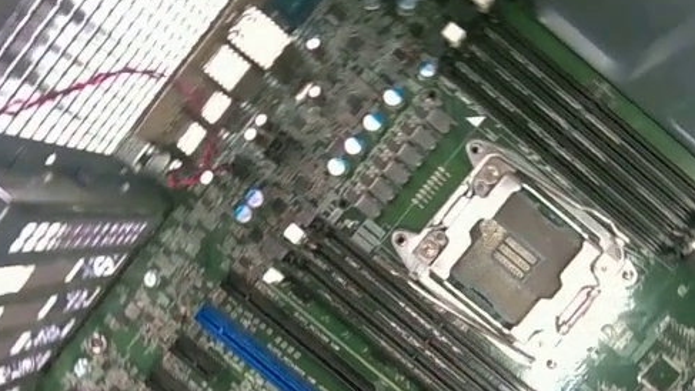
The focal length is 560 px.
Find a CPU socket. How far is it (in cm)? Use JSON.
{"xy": [513, 256], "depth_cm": 26.9}
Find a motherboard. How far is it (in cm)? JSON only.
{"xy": [437, 223], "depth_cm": 27.0}
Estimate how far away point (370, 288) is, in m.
0.270
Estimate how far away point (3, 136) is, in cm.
17.3
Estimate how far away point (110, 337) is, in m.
0.281
